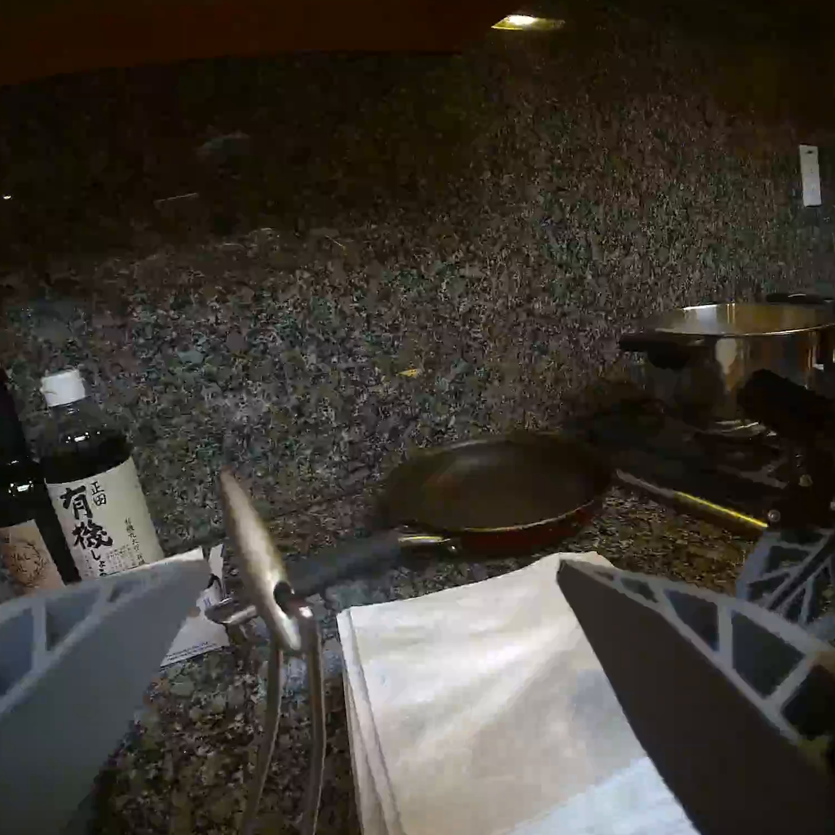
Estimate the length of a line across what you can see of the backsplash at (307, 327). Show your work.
Physical span: about 44.6 cm
Edges: (231, 61), (353, 486)
Span in pixels = sqrt((353 - 231)^2 + (486 - 61)^2) = 442 px
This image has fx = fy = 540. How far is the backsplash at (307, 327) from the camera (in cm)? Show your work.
Distance = focal length * physical span / span in pixels = 540 * 44.6 / 442 = 54.5 cm
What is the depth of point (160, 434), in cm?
50.8
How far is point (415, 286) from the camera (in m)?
0.59
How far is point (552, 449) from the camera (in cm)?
54.8
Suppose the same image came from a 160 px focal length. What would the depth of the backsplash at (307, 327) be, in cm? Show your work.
Distance = focal length * physical span / span in pixels = 160 * 44.6 / 442 = 16.1 cm
